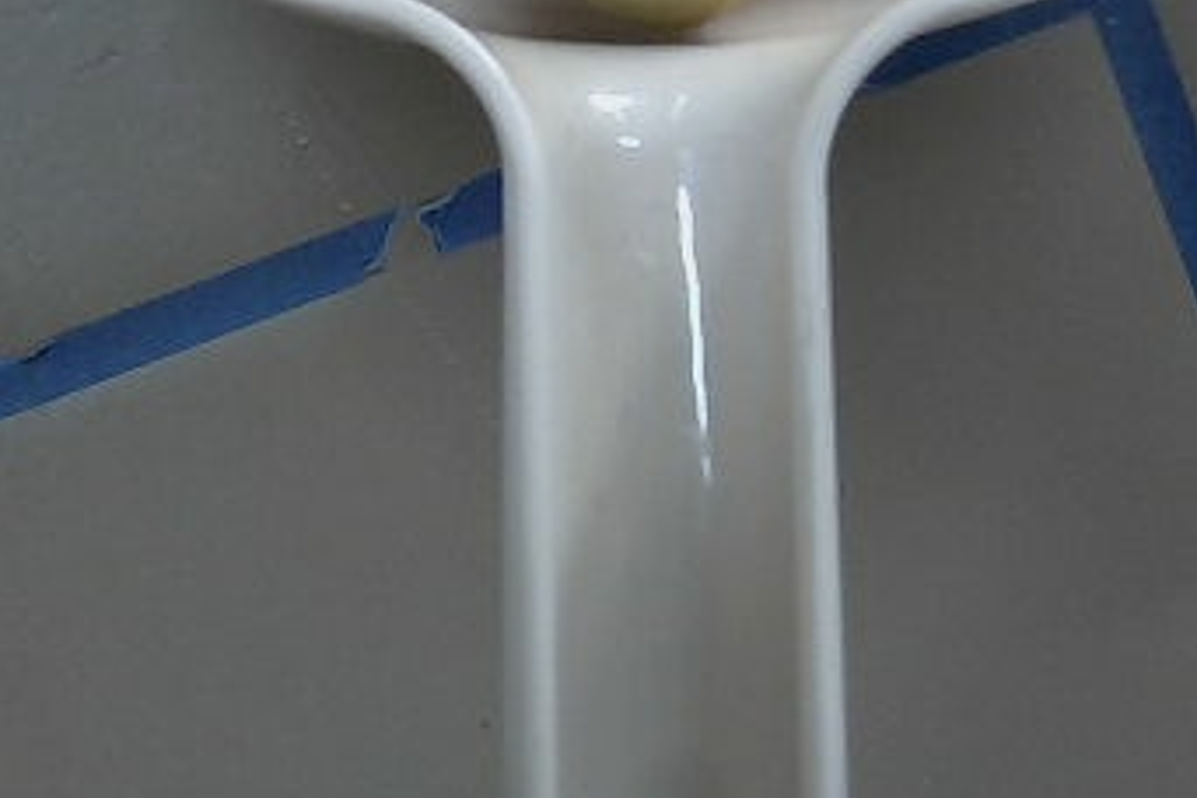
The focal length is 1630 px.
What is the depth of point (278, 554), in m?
0.269
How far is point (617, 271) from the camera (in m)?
0.145
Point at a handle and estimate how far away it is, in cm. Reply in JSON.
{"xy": [677, 642], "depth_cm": 14.1}
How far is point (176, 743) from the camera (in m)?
0.269
